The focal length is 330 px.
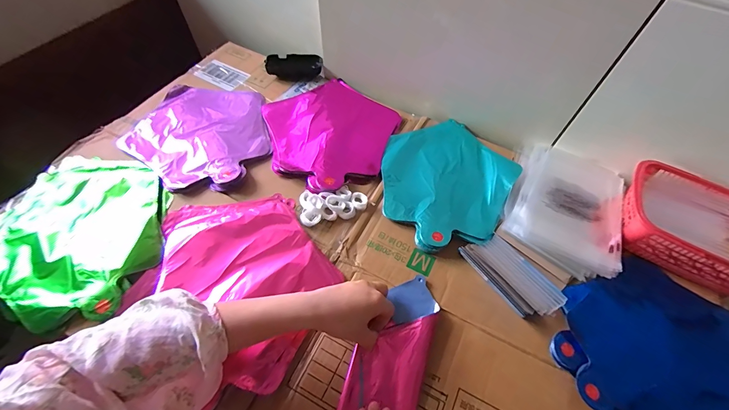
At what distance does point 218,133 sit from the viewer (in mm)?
570

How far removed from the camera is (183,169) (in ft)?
1.708

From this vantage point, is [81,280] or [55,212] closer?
[81,280]

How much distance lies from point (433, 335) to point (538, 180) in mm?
302

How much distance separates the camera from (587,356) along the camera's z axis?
1.296ft

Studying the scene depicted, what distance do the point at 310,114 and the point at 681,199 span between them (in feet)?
2.009

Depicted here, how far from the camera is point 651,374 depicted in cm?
40.1

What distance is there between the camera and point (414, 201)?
19.95 inches

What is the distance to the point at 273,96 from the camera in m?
0.640

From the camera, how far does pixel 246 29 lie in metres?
1.301

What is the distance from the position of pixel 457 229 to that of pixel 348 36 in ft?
1.320

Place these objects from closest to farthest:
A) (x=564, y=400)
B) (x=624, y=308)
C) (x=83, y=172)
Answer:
(x=564, y=400) < (x=624, y=308) < (x=83, y=172)

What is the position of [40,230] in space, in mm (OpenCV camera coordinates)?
(-465, 37, 470)

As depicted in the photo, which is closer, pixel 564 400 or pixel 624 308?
pixel 564 400

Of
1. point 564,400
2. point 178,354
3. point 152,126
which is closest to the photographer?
point 178,354

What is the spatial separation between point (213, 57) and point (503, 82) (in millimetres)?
608

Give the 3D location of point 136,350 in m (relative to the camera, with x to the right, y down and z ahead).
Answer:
(-0.193, 0.123, 0.278)

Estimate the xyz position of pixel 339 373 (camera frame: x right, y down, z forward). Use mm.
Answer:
(-30, 201, 391)

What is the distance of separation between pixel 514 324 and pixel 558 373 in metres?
0.070

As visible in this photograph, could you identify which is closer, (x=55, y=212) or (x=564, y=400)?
(x=564, y=400)

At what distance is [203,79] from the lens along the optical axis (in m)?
0.659

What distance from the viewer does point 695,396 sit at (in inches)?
15.33

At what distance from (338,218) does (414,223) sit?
0.378 feet
